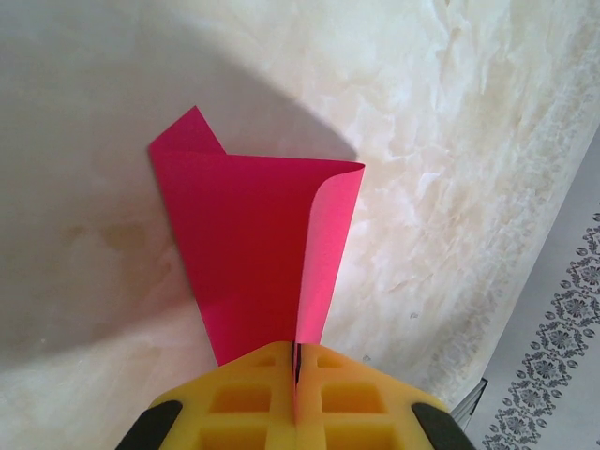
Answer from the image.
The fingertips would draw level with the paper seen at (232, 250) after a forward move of 0.015m.
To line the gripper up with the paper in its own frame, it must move 0.024m up.
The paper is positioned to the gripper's left.
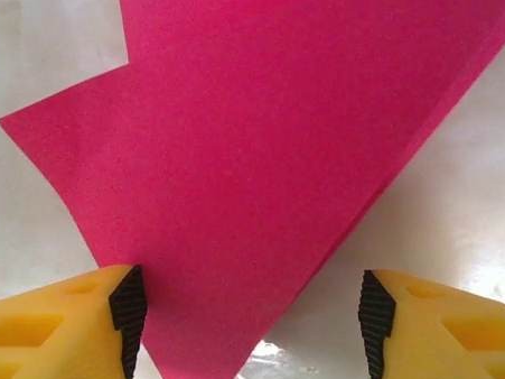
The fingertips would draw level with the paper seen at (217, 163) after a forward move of 0.023m.
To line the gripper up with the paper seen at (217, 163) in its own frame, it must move 0.017m up.
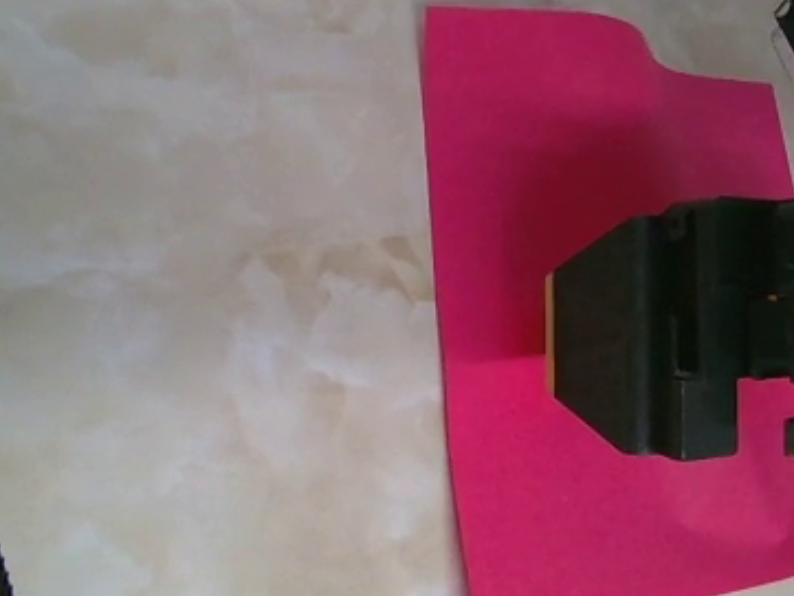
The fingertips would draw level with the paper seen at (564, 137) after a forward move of 0.218m.
